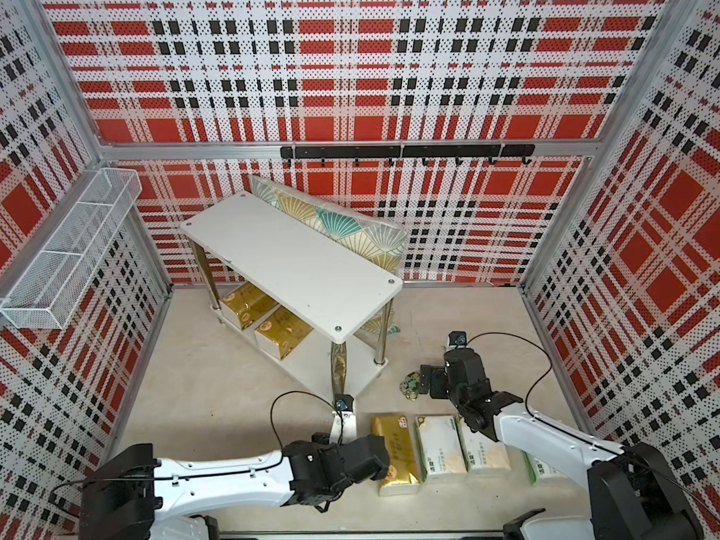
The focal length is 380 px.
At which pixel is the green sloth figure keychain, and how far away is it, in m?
(410, 387), 0.981 m
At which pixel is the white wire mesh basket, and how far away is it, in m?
(44, 295), 0.698 m
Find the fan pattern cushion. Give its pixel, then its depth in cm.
(385, 247), 81.1 cm
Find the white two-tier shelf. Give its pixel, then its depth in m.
(312, 307), 0.717 m
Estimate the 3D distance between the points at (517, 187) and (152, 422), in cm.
112.1
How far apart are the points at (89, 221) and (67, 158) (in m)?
0.14
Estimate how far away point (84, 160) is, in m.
0.89
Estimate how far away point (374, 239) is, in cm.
82.1
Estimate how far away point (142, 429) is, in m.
0.93
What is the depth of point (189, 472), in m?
0.46
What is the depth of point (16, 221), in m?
0.69
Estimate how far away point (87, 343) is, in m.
0.89
